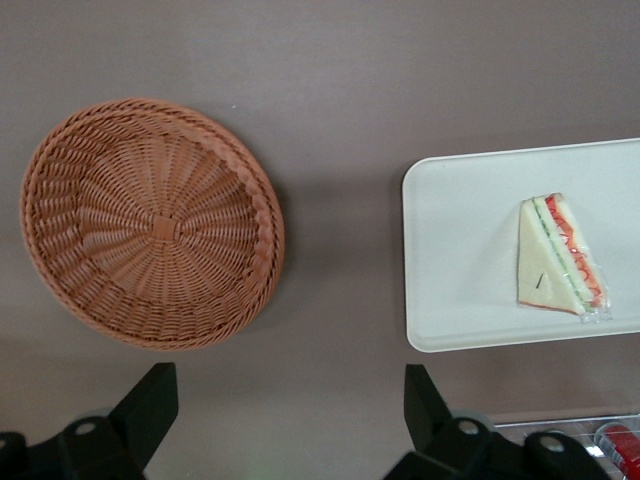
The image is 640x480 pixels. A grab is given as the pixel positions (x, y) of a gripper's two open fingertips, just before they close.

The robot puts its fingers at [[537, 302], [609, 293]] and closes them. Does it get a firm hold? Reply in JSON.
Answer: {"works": true}

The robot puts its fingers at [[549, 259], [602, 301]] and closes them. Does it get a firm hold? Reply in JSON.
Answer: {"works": false, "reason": "slips"}

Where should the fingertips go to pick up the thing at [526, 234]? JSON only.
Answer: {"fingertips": [[541, 318], [613, 275]]}

